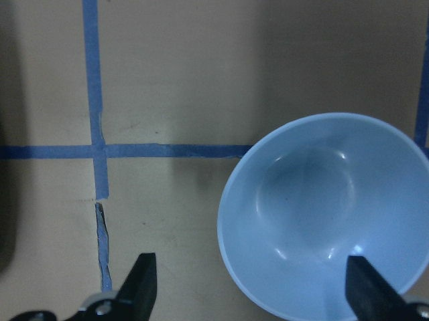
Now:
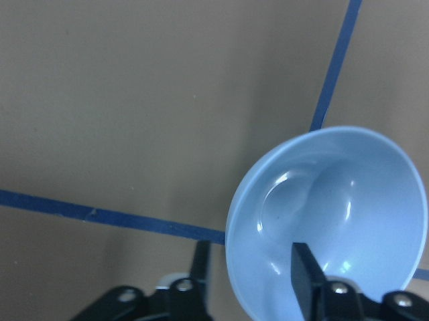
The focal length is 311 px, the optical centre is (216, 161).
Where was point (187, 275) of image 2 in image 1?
on the gripper
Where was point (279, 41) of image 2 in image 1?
out of view
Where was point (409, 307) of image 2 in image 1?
on the gripper
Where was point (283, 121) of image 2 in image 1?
out of view
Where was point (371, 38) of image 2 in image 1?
out of view
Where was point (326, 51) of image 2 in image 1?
out of view
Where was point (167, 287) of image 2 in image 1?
on the gripper
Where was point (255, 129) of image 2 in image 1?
out of view
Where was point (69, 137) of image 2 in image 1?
out of view
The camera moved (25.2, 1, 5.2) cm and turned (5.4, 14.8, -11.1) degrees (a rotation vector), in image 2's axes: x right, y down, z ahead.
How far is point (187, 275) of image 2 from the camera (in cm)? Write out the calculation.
Match in image 1: it moves with the camera, so can't triangulate
Estimated depth ≈ 12.4 cm
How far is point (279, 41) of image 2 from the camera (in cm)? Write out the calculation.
Match in image 1: out of view, so can't triangulate
Estimated depth ≈ 24.3 cm
